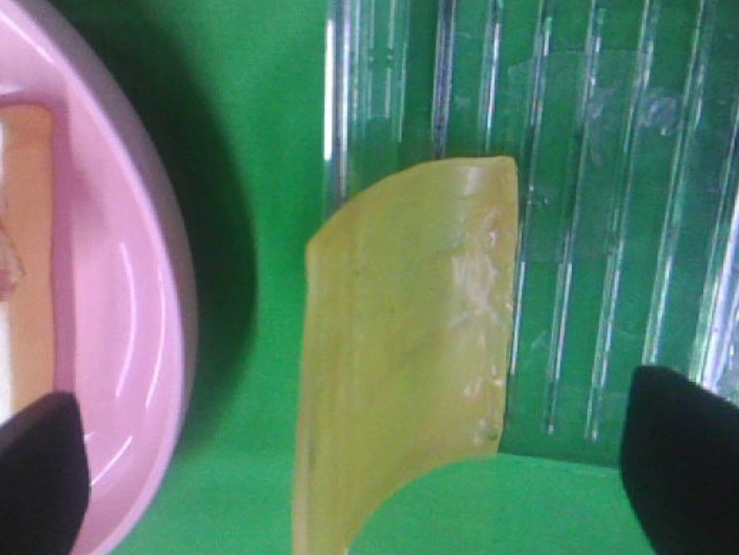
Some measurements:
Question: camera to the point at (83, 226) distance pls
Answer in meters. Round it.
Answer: Roughly 0.20m

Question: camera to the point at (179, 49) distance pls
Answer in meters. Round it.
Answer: Roughly 0.18m

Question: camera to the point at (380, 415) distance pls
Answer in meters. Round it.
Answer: Roughly 0.16m

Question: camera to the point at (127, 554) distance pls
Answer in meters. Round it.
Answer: Roughly 0.24m

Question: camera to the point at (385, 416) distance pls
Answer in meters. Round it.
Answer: Roughly 0.16m

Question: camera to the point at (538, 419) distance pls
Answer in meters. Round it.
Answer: Roughly 0.19m

